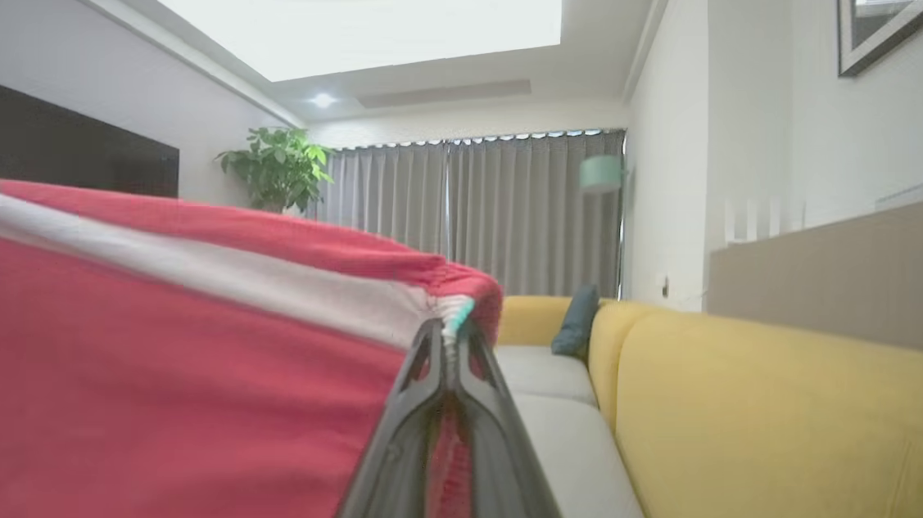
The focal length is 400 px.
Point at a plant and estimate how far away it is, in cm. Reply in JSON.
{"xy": [279, 165], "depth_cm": 313.2}
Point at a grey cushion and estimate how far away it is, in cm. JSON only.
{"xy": [567, 430], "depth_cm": 106.8}
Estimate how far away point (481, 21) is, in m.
2.521
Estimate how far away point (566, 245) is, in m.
3.546
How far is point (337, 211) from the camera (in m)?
4.099
